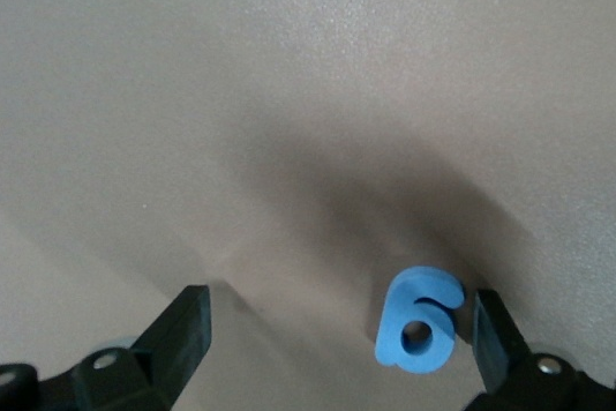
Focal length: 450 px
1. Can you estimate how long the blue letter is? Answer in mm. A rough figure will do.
35 millimeters
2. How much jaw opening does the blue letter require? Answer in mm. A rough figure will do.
24 millimeters
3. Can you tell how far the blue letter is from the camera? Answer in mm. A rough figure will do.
141 millimeters
